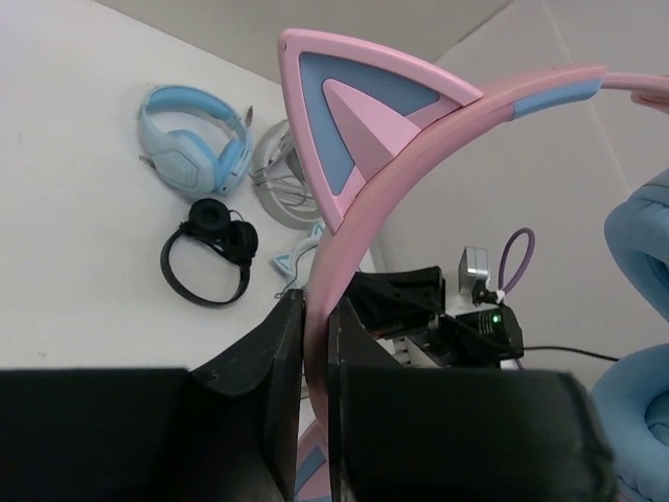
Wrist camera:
What's the depth of the point at <46, 258> in this frame?
Answer:
20.6 in.
From this vantage point, how far off is the point at <112, 142>?
Answer:
25.4 in.
Depth to the point at <69, 97>, please.
Answer:
24.4 in.
Quick one: the point at <248, 106> nearer the lens than the point at <128, 153>? Yes or no?
Answer:
No.
In this picture, how far from the camera is the point at <106, 329>?
Answer:
21.5 in.
Find the depth of the point at <509, 254>.
Answer:
35.1 in.
Distance from the point at <509, 254> to the point at <106, 329>?
Answer:
30.5 in.
